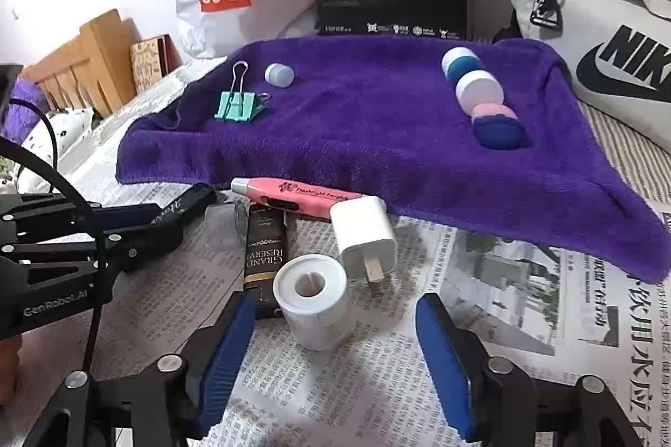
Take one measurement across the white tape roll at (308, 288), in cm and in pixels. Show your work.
Actual span ≈ 2.5 cm
Edge pixels: (285, 316), (346, 288)
Span in the image = √((346 − 285)² + (316 − 288)²) = 67 px
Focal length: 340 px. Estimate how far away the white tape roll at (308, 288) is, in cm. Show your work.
Distance from the camera = focal length × actual span ÷ span in the image = 340 × 2.5 ÷ 67 = 12.7 cm
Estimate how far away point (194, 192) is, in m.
0.21
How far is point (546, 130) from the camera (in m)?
0.22
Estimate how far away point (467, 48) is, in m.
0.28
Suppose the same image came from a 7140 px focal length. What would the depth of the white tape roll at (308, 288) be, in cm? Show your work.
Distance from the camera = focal length × actual span ÷ span in the image = 7140 × 2.5 ÷ 67 = 266.4 cm
